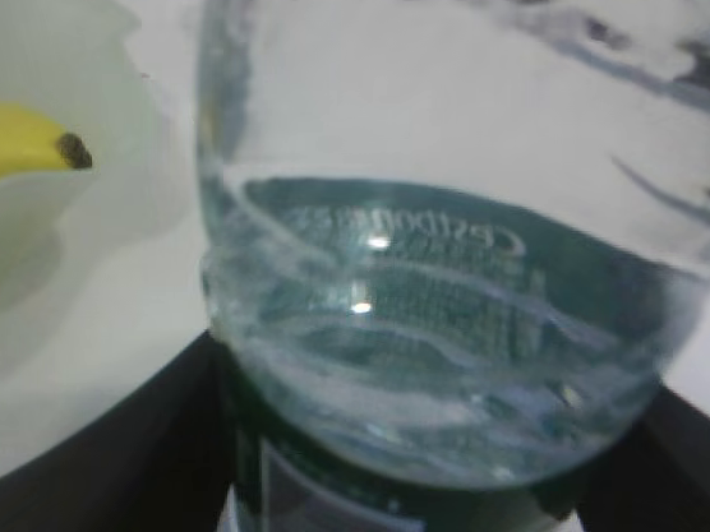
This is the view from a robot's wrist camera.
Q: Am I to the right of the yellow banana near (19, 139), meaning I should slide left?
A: yes
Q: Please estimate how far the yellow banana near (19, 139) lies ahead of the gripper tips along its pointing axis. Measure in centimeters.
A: about 4.6cm
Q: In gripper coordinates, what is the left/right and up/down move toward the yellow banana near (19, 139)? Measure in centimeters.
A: 9.1cm left / 3.3cm up
